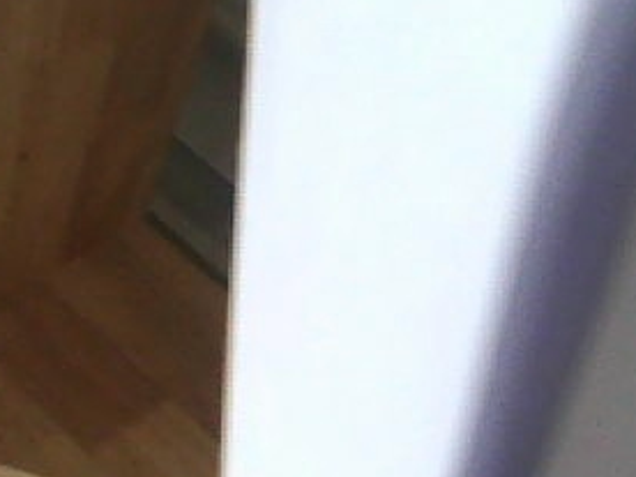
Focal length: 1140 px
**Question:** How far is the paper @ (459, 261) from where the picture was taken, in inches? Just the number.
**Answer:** 2.3

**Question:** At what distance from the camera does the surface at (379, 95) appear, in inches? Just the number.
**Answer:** 2.4

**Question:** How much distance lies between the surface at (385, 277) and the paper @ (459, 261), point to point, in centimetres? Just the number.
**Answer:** 0.6

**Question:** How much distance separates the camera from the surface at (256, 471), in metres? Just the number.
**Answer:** 0.080

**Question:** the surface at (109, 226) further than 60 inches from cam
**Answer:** No.

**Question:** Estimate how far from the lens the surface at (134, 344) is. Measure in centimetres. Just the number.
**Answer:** 72.3

